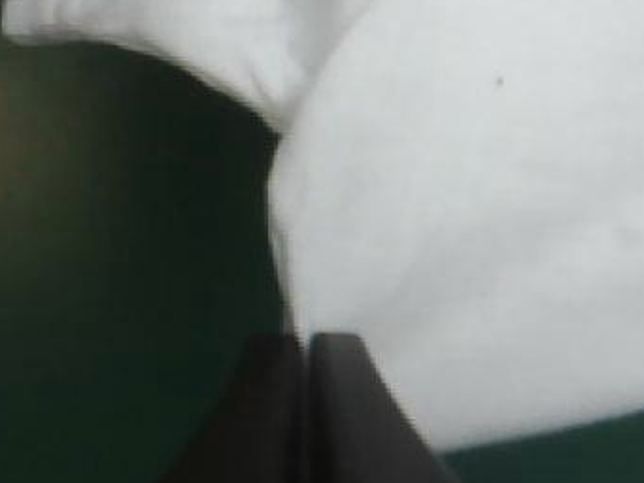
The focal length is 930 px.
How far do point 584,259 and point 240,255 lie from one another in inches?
2.94

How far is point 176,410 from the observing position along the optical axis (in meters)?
0.226

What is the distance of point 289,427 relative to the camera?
0.097 metres

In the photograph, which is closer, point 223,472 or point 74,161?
point 223,472

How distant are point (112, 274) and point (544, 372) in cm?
9.7

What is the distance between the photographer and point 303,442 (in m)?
0.109

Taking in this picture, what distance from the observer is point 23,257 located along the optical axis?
214 mm

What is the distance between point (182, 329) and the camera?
0.217m

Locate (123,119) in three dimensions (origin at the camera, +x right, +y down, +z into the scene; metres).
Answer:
(-0.044, -0.027, 0.203)

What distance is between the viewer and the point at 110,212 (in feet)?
0.691

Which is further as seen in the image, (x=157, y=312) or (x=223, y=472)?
(x=157, y=312)

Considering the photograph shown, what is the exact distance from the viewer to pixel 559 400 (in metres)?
0.200

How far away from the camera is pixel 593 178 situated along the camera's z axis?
0.609 ft

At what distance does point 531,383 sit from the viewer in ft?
0.645

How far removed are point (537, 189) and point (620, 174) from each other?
0.018 metres

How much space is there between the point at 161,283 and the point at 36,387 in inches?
1.59

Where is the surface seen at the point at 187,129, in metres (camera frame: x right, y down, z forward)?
(-0.029, -0.025, 0.203)

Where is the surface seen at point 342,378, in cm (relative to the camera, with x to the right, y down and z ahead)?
(0.2, 1.5, 10.3)

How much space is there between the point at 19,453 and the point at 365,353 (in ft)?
0.487
